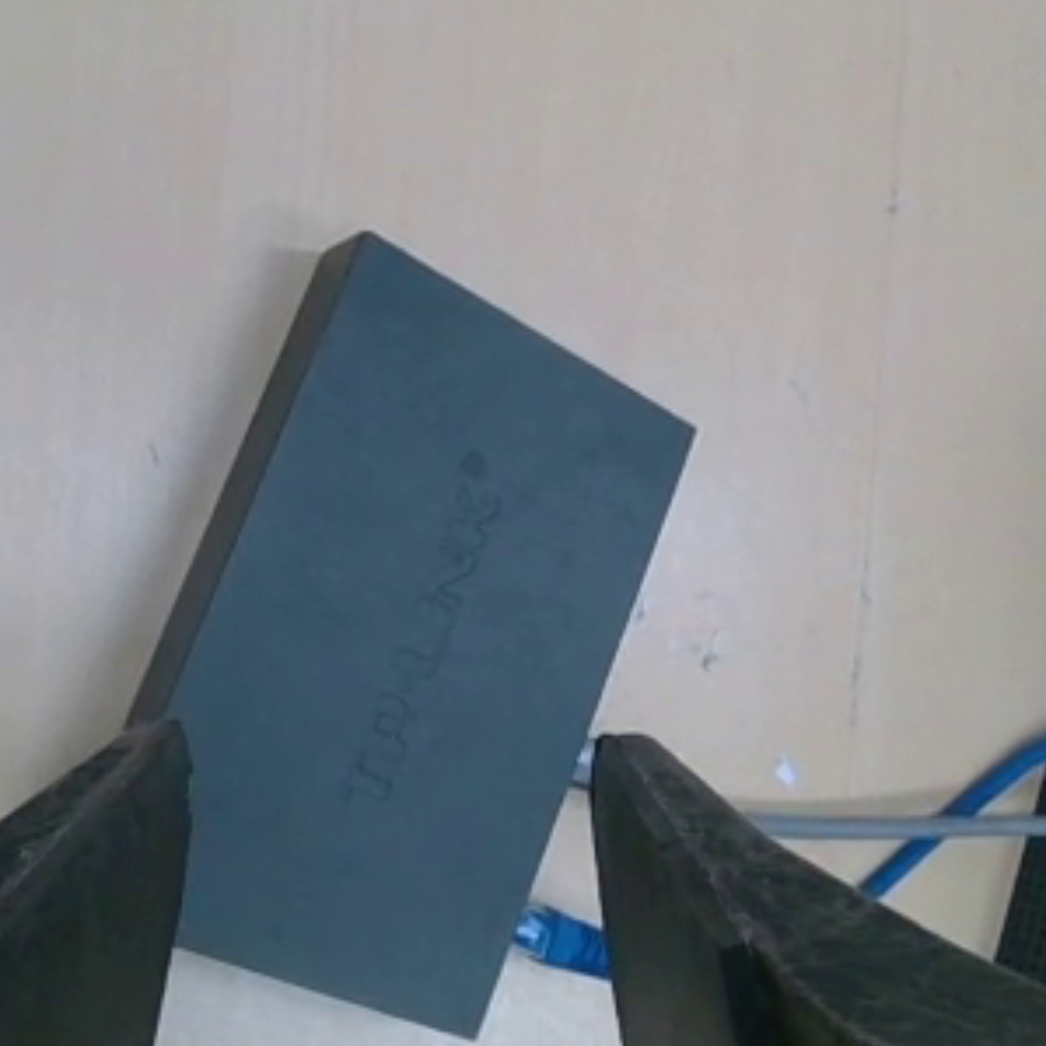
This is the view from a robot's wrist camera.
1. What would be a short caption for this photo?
Gripper over a network device
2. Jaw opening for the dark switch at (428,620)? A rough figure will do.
101 millimeters
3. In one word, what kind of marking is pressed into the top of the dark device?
Logo
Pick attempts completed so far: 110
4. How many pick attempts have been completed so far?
So far, 110 pick attempts have been completed.
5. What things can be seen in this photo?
A dark box-shaped network device, a blue cable, a grey cable, and two black gripper fingers are on or above a pale wooden surface.
